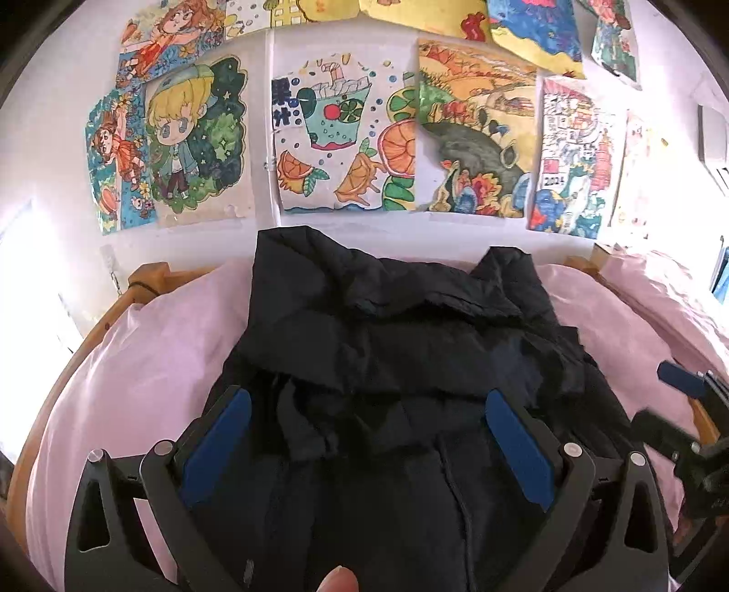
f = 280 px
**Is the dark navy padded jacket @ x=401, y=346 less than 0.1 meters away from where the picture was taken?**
Nope.

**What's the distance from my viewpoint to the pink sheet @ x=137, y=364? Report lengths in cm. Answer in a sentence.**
From the lens, the pink sheet @ x=137, y=364 is about 24.1 centimeters away.

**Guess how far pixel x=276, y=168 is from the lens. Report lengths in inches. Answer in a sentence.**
Looking through the camera, pixel x=276, y=168 is about 17.5 inches away.

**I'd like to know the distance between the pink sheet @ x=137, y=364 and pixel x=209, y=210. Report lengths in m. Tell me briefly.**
Straight-line distance, the pink sheet @ x=137, y=364 to pixel x=209, y=210: 0.360 meters.

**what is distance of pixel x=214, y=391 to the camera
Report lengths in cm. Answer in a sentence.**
Seen from the camera, pixel x=214, y=391 lies at a depth of 24.8 centimeters.

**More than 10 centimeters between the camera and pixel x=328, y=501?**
Yep.

